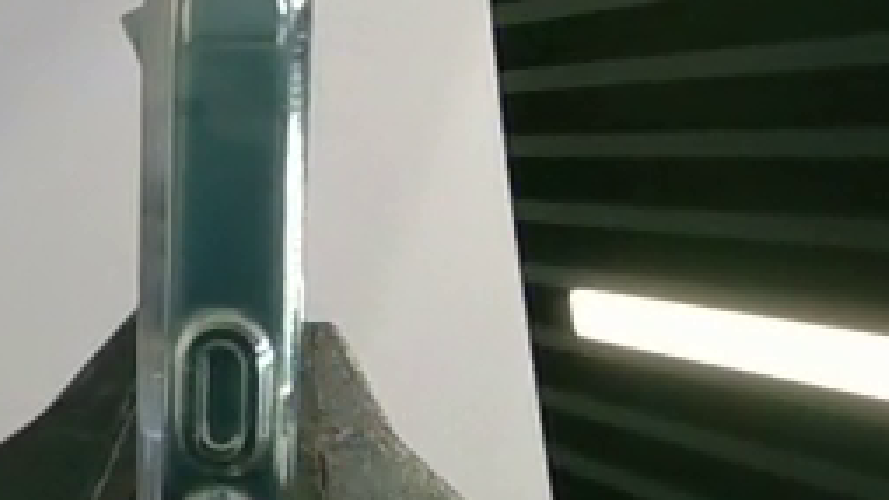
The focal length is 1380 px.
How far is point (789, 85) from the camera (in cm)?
246.3
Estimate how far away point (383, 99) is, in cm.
98.7
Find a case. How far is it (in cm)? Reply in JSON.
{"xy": [229, 99], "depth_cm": 9.4}
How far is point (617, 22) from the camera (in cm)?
288.4
